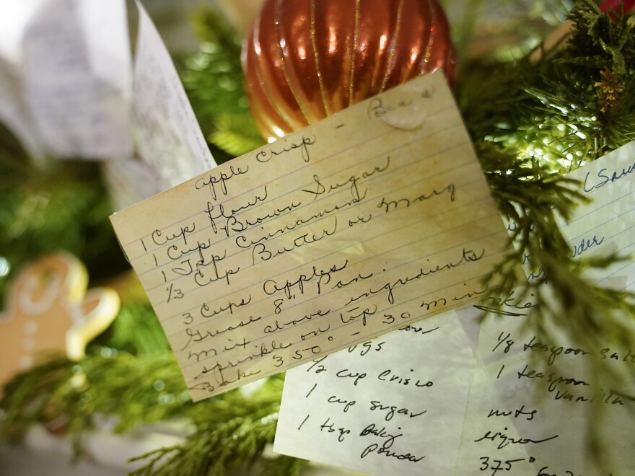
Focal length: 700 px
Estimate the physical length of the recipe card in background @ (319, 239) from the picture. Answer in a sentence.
The length of the recipe card in background @ (319, 239) is about 12.5 centimetres.
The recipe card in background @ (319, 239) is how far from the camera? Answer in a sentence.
From the look of it, the recipe card in background @ (319, 239) is 24.5 centimetres from the camera.
